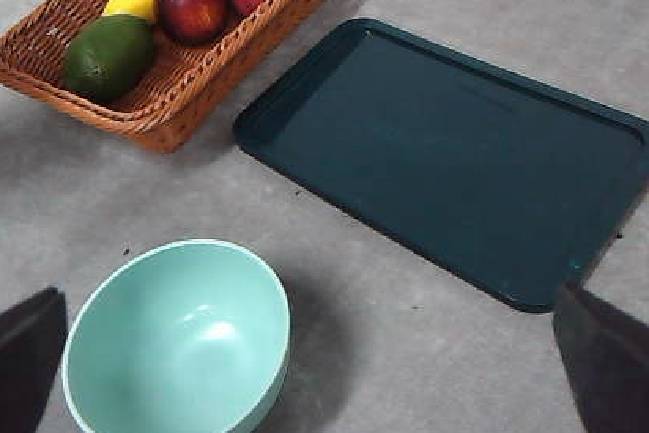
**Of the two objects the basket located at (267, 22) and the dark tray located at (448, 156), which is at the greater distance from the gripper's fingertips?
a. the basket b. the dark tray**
a.

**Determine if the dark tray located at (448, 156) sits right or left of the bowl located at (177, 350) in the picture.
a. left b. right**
b.

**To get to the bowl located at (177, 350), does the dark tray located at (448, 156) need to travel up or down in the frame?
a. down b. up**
a.

